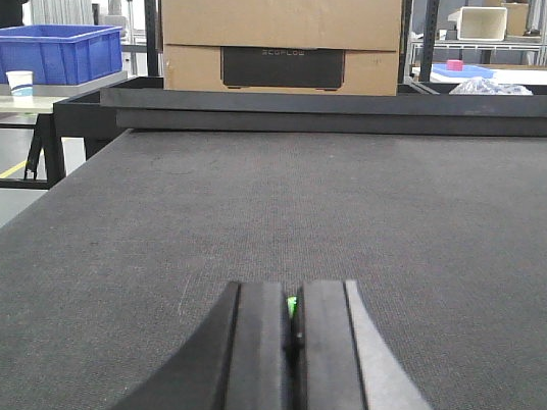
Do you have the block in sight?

Yes

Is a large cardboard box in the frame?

Yes

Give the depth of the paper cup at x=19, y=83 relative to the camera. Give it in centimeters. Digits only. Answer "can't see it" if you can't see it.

134.0

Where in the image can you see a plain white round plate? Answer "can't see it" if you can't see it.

can't see it

